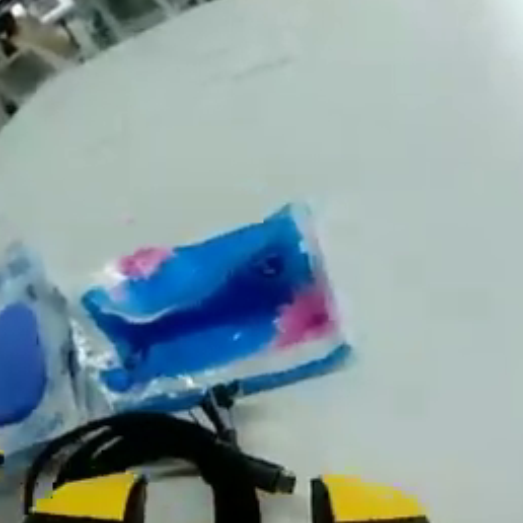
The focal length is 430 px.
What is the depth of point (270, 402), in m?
0.184
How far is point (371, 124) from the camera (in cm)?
28.5
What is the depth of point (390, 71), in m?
0.326
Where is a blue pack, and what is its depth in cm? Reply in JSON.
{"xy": [228, 307], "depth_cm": 21.2}
